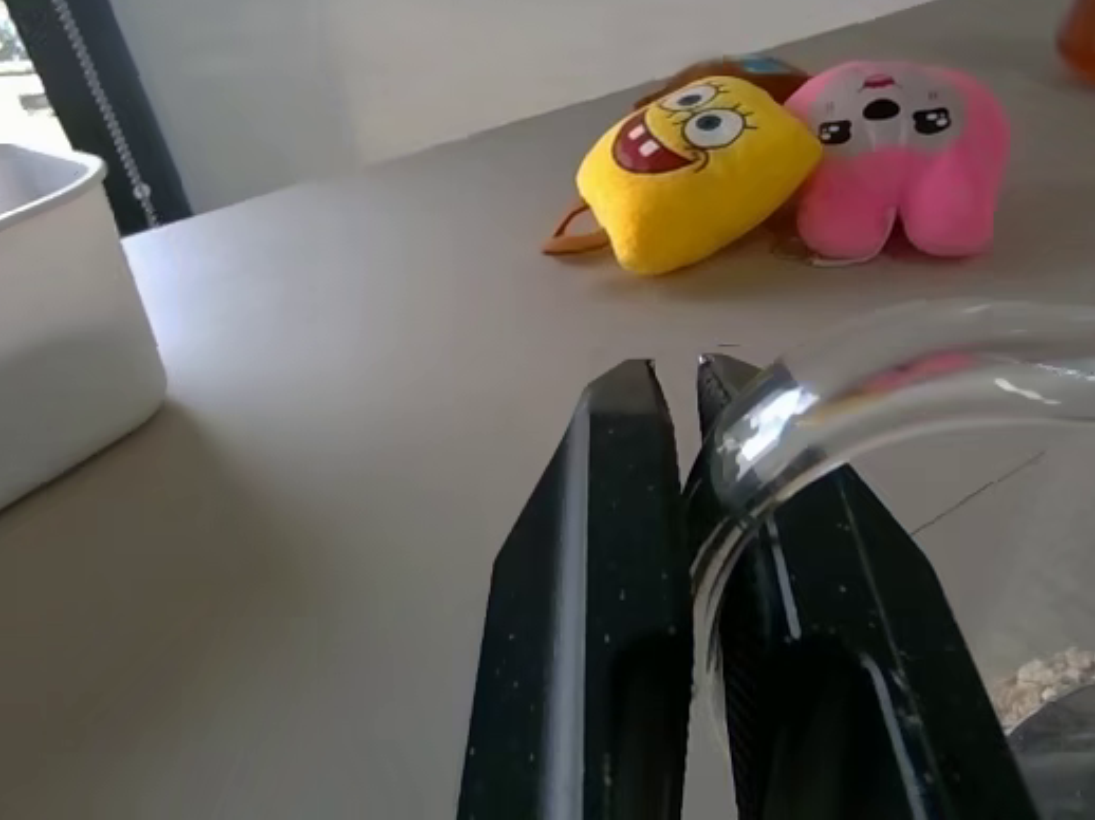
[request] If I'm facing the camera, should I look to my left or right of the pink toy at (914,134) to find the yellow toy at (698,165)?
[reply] Right.
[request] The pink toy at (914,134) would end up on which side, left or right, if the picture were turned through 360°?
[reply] Right.
